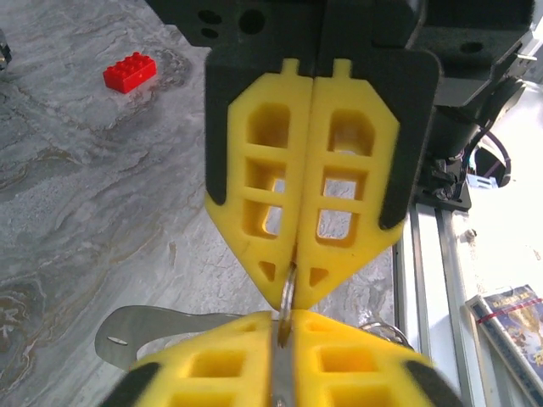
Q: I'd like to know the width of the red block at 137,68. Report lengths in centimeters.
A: 3.9 centimeters
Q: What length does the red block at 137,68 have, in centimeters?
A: 7.0 centimeters
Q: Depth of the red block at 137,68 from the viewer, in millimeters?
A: 427 millimeters
